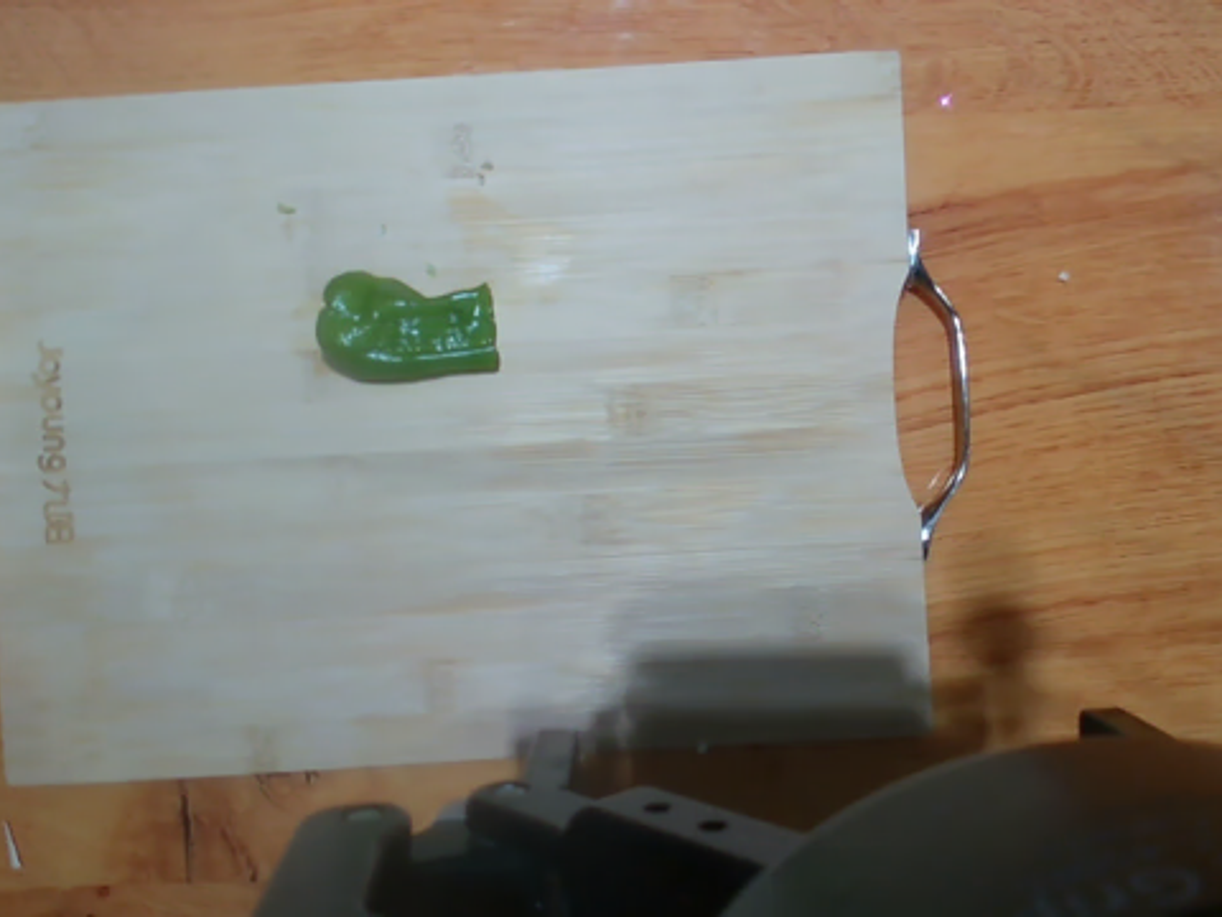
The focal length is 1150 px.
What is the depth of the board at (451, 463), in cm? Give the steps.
Real span ≈ 24.2 cm
Endpoints: (429, 81), (468, 757)
Span in the image = √((468 − 429)² + (757 − 81)²) = 677 px
Depth = focal length × real span ÷ span in the image = 1150 × 24.2 ÷ 677 = 41.1 cm
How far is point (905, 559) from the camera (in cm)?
41.2
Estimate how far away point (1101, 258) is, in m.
0.423
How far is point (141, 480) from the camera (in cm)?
41.1
